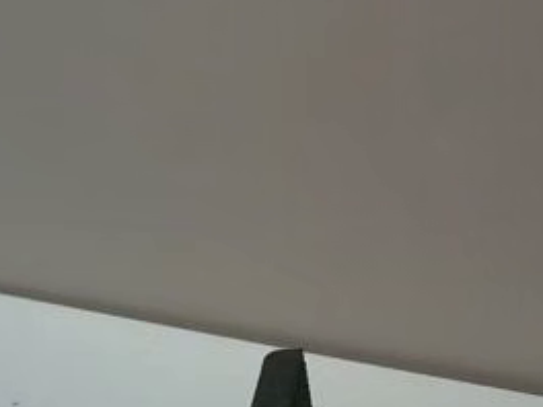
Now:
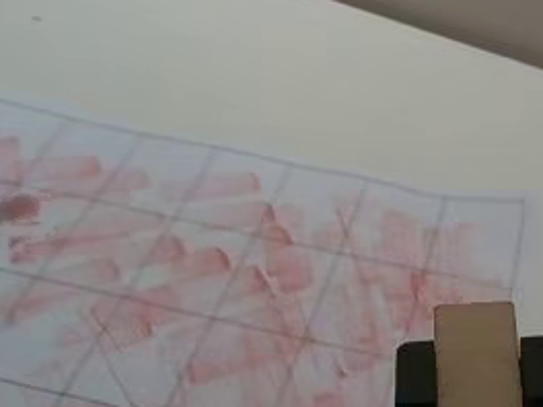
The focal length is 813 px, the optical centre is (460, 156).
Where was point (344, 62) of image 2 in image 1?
hidden
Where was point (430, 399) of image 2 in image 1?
on the gripper
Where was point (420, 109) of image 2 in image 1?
out of view
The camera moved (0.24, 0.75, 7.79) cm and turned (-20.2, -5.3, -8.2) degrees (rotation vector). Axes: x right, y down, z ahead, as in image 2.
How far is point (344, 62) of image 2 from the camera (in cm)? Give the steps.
Match in image 1: hidden, so can't triangulate
Estimated depth ≈ 37.1 cm
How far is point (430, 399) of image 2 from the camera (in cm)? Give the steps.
Match in image 1: it moves with the camera, so can't triangulate
Estimated depth ≈ 15.2 cm
